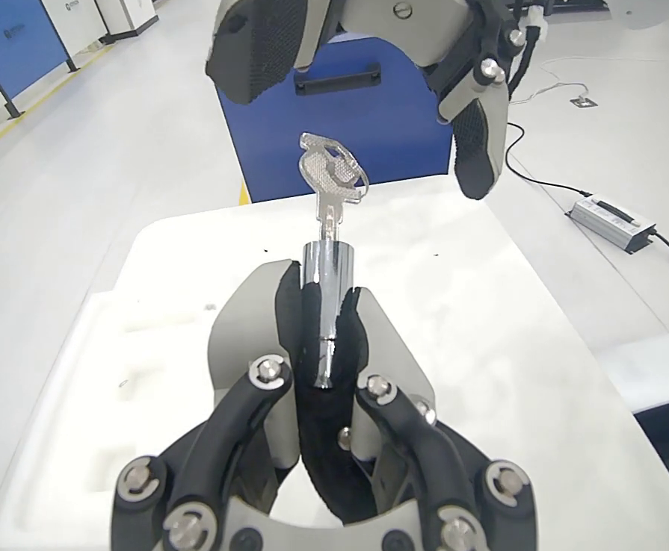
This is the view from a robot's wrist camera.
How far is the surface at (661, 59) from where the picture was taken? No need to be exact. Estimated at 2.6 meters.
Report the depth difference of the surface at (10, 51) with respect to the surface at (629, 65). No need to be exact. 0.8 meters farther.
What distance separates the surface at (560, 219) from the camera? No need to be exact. Depth: 1.4 meters.
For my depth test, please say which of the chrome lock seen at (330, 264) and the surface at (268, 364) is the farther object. The chrome lock seen at (330, 264), I'd say.
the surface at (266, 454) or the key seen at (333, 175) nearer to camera Pretty sure it's the surface at (266, 454).
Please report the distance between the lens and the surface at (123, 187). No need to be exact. It's roughly 2.0 meters from the lens.
